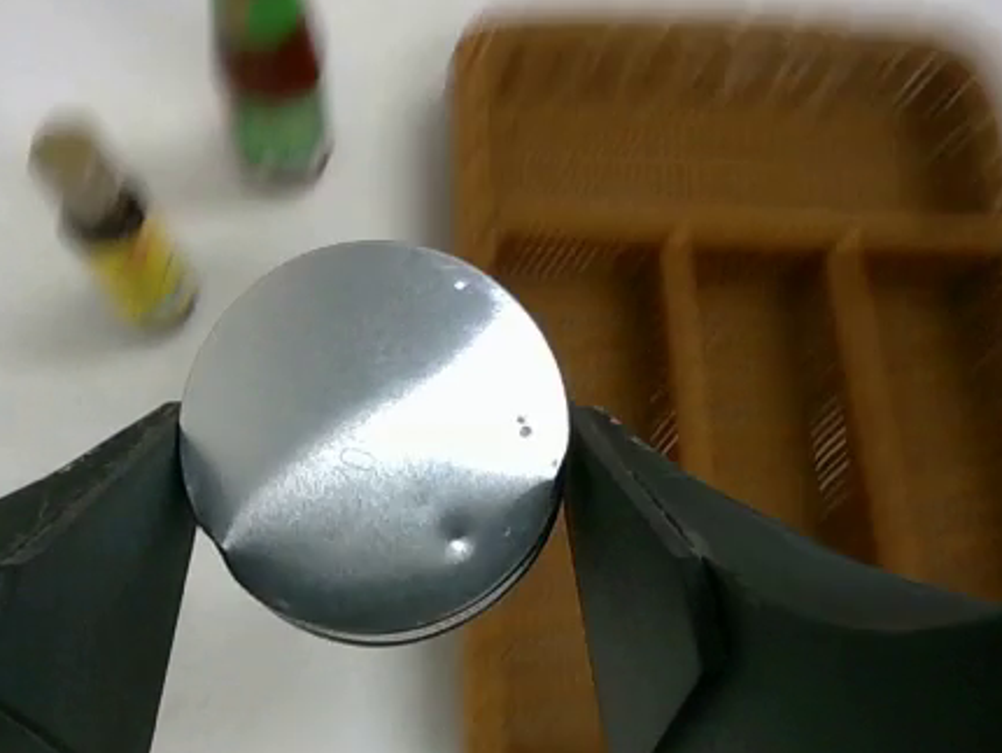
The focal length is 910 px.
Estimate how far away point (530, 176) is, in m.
0.48
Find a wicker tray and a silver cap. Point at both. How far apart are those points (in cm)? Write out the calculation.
Wicker tray: pixel (756, 224), depth ≈ 45.7 cm
Silver cap: pixel (376, 423), depth ≈ 12.9 cm
Gap across the image ≈ 19.1 cm
Depth gap = 45.7 - 12.9 = 32.8 cm
Total distance = sqrt(gap across the image^2 + depth gap^2) = sqrt(19.1^2 + 32.8^2) = 38.0 cm
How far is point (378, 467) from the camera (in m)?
0.13
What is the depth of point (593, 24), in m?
0.48
